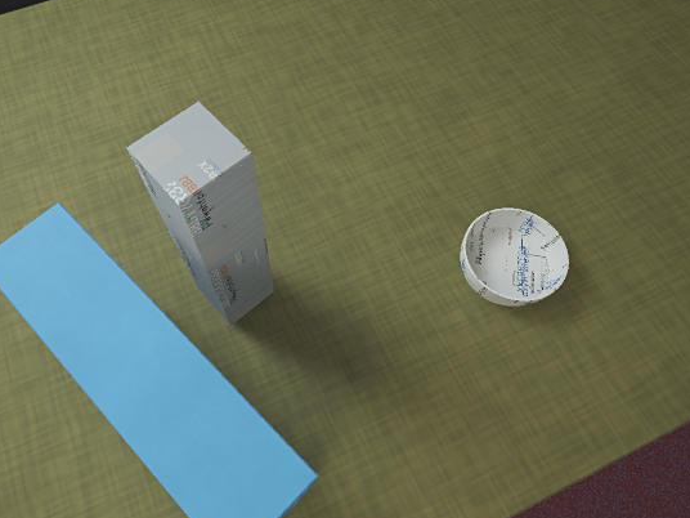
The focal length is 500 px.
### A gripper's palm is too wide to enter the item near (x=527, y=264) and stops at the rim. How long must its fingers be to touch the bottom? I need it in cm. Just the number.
2.4

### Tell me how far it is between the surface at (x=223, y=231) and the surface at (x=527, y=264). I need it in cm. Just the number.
29.2

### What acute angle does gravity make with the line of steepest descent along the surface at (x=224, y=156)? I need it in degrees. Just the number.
90

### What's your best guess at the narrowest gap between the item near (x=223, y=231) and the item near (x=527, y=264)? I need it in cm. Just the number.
16.7

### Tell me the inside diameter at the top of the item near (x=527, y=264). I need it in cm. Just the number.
8.6

